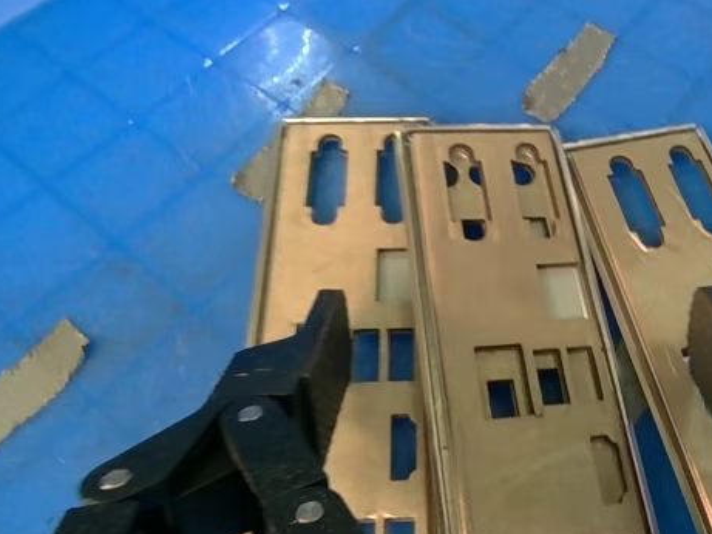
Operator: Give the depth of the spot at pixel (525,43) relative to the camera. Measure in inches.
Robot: Its depth is about 8.5 inches.
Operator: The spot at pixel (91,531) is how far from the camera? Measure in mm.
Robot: Looks like 94 millimeters.
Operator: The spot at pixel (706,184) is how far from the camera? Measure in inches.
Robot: 7.1 inches from the camera.
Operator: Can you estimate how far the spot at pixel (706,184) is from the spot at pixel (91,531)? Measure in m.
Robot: That's roughly 0.171 meters.
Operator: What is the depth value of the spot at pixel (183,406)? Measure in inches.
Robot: Looks like 6.5 inches.
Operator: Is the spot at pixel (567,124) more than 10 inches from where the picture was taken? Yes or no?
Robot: no
